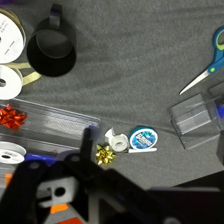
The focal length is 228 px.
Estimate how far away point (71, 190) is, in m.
0.115
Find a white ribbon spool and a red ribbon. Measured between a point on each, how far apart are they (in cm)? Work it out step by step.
White ribbon spool: pixel (5, 37), depth ≈ 43.3 cm
Red ribbon: pixel (10, 116), depth ≈ 52.5 cm
Gap in the image plane ≈ 15.6 cm
Depth gap = 52.5 - 43.3 = 9.2 cm
Distance = sqrt(gap in the image plane^2 + depth gap^2) = sqrt(15.6^2 + 9.2^2) = 18.1 cm
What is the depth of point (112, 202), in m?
0.083
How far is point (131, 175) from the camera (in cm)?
72.7
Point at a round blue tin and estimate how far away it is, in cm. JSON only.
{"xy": [143, 138], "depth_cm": 61.7}
